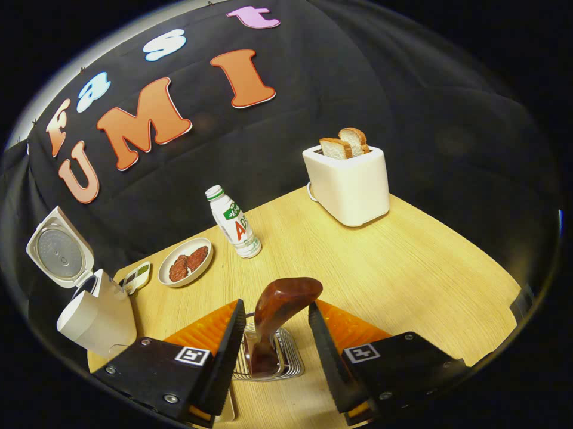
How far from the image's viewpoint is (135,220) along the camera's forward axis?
0.643m

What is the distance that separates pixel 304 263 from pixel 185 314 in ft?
0.941

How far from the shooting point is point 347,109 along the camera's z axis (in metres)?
0.618

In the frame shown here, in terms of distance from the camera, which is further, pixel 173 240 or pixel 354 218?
pixel 173 240

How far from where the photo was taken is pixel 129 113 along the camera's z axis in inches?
16.83

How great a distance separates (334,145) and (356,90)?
511 millimetres

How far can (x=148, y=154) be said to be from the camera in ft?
1.767

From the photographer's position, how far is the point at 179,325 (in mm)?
287

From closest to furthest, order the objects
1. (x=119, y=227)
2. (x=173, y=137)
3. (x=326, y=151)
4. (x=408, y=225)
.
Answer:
1. (x=408, y=225)
2. (x=326, y=151)
3. (x=173, y=137)
4. (x=119, y=227)

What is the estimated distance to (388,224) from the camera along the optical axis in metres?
0.354

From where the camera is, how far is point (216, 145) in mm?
601

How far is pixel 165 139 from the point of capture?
53.4cm

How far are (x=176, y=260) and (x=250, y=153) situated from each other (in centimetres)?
47.9

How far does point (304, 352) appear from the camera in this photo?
19.1cm

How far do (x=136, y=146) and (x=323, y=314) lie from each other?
79.0 cm

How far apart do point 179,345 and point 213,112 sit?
0.701 metres

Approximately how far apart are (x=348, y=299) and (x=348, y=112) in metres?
0.720

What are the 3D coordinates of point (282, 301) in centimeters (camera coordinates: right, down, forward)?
(-0.1, 5.3, 9.3)

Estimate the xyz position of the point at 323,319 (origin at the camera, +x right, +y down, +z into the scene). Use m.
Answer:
(0.026, 0.078, 0.107)

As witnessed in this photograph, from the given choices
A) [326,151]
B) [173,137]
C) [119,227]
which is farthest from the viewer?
[119,227]

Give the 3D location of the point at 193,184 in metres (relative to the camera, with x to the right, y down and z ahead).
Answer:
(-0.342, -0.130, 0.646)

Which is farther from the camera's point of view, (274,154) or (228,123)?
(274,154)

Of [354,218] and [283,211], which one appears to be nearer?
[354,218]
